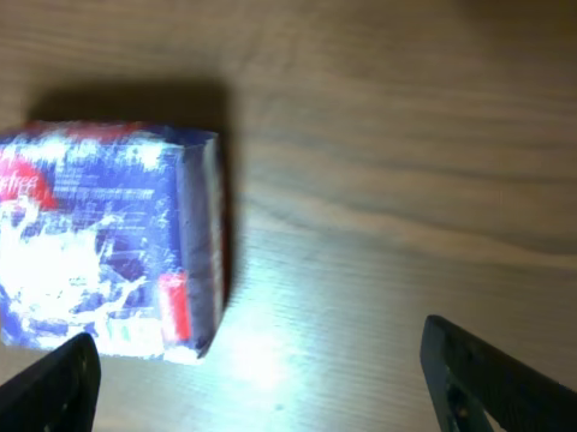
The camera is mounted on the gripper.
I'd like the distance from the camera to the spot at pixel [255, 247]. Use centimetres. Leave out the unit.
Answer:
23.7
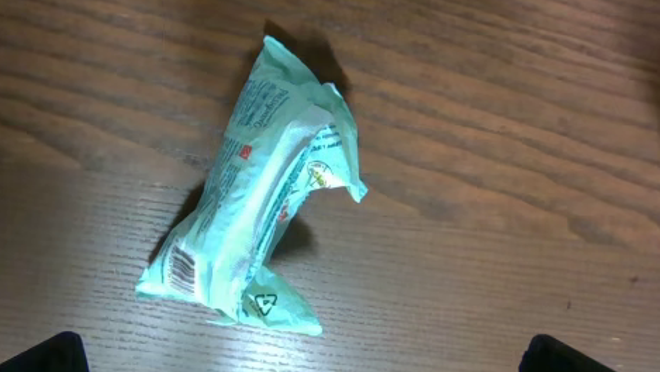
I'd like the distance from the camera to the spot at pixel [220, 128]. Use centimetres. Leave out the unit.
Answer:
20.5
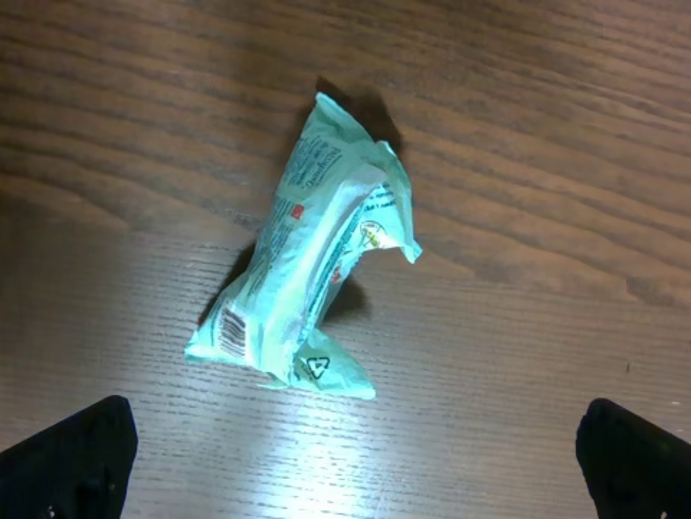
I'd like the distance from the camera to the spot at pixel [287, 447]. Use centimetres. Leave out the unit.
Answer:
23.8
